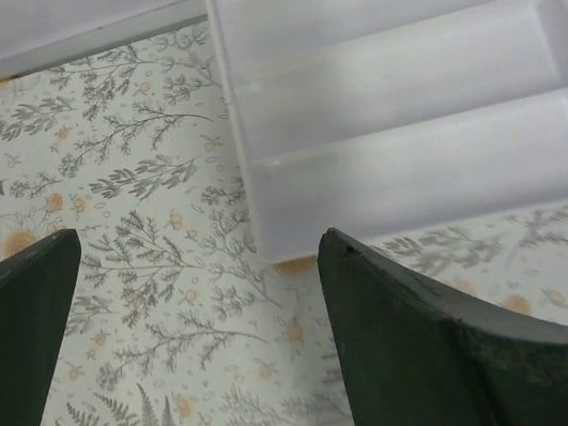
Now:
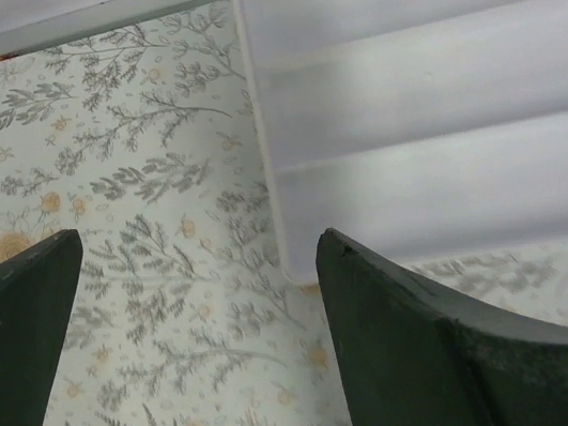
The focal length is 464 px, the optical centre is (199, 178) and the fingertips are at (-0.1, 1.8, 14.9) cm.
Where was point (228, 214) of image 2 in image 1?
[212, 207]
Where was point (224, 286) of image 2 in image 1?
[208, 272]
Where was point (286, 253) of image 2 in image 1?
[261, 239]
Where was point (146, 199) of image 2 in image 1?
[138, 196]
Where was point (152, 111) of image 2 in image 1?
[143, 119]
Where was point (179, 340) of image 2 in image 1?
[169, 323]
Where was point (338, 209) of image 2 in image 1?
[308, 199]
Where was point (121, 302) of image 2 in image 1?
[117, 290]
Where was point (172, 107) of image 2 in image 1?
[161, 115]
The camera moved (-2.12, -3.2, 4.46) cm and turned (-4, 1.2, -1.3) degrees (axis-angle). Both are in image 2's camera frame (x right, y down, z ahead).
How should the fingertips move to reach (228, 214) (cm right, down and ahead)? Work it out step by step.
Match in image 1: (212, 207)
Lens distortion: small
Without the rotation = (212, 207) rotated by (4, -1.2, 1.3) degrees = (202, 175)
Disparity in y = 175 - 214 = -39 px
Pixels from centre = 175 - 178 = -3 px
Depth = (focal length × move down - pixels from centre × move ahead) / disparity = (464 × (-3.2) - (-3) × 4.46) / (-39) = (-1484.8 - (-13.38)) / (-39) = -1471.42 / (-39) = 37.7 cm
Right of the camera = (x - centre x) × depth / focal length = (228 - 199) × 37.7 / 464 = 2.4 cm
Down from the camera = (y - centre y) × depth / focal length = (214 - 178) × 37.7 / 464 = 2.9 cm
Offset = (right, down, depth) - fingertips = (2.4, 2.9, 37.7) - (-0.1, 1.8, 14.9) = (2.5, 1.1, 22.8) cm
Between the fingers? no
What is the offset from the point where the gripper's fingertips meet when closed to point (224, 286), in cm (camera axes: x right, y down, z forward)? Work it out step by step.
Match in image 1: (208, 272)
Lens distortion: small
Without the rotation = (208, 272) rotated by (4, -1.2, 1.3) degrees = (196, 239)
Disparity in y = 239 - 286 = -47 px
Pixels from centre = 239 - 178 = 61 px
Depth = (focal length × move down - pixels from centre × move ahead) / disparity = (464 × (-3.2) - 61 × 4.46) / (-47) = (-1484.8 - 272.06) / (-47) = -1756.86 / (-47) = 37.4 cm
Right of the camera = (x - centre x) × depth / focal length = (224 - 199) × 37.4 / 464 = 2.0 cm
Down from the camera = (y - centre y) × depth / focal length = (286 - 178) × 37.4 / 464 = 8.7 cm
Offset = (right, down, depth) - fingertips = (2.0, 8.7, 37.4) - (-0.1, 1.8, 14.9) = (2.1, 6.9, 22.5) cm
Between the fingers? no
